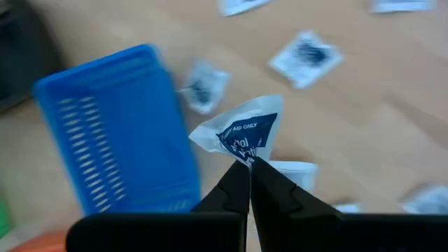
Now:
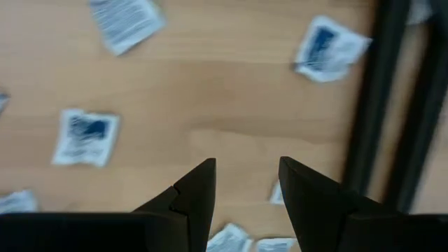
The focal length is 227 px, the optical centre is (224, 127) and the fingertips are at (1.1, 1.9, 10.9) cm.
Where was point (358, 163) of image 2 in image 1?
out of view
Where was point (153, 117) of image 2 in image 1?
[366, 73]
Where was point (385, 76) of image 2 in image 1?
out of view
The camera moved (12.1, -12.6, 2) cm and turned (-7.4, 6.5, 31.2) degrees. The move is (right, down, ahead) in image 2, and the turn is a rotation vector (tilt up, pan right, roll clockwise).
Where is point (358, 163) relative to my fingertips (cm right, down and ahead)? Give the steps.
Match in image 1: out of view, so can't triangulate
Depth by eye: about 22.0 cm
Right of the camera: about 13.1 cm
Down from the camera: about 3.6 cm
Offset = (right, down, depth) - fingertips = (13.1, 3.6, 22.0) - (1.1, 1.9, 10.9) = (12.0, 1.7, 11.1) cm
Between the fingers? no
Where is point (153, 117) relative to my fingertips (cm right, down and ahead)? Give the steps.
Match in image 1: (366, 73)
Lens distortion: small
With the camera's turn undone = (366, 73) rotated by (7.4, -6.5, -31.2) degrees = (285, -15)
Shift in x = 285 - 153 = 132 px
Pixels from centre = 285 - 224 = 61 px
Depth = (focal length * move right - pixels from centre * move ahead) / shift = (227 * 12.1 - 61 * 2) / 132 = (2746.7 - 122) / 132 = 2624.7 / 132 = 19.9 cm
Right of the camera = (x - centre x) * depth / focal length = (153 - 224) * 19.9 / 227 = -6.2 cm
Down from the camera = (y - centre y) * depth / focal length = (117 - 127) * 19.9 / 227 = -0.9 cm
Offset = (right, down, depth) - fingertips = (-6.2, -0.9, 19.9) - (1.1, 1.9, 10.9) = (-7.3, -2.8, 9.0) cm
Between the fingers? no
